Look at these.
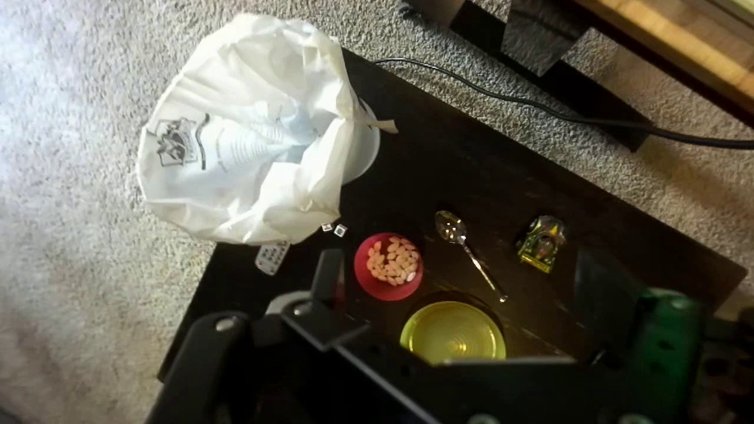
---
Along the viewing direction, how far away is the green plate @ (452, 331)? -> about 78.4 cm
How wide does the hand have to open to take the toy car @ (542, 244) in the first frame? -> about 5.7 cm
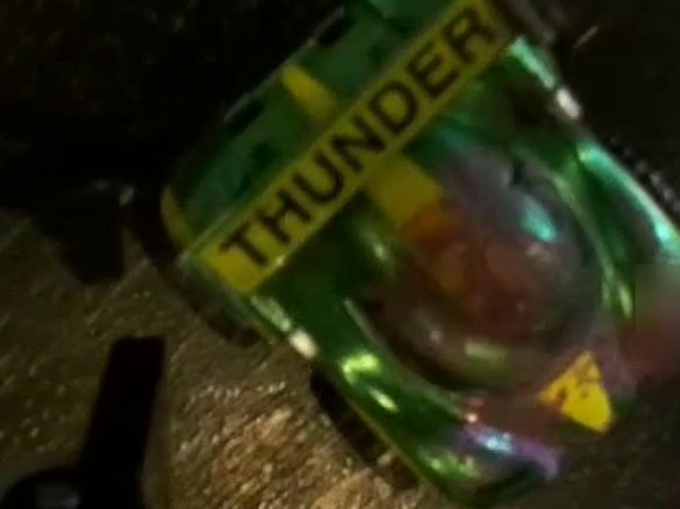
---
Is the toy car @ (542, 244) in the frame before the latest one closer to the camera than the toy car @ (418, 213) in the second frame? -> no
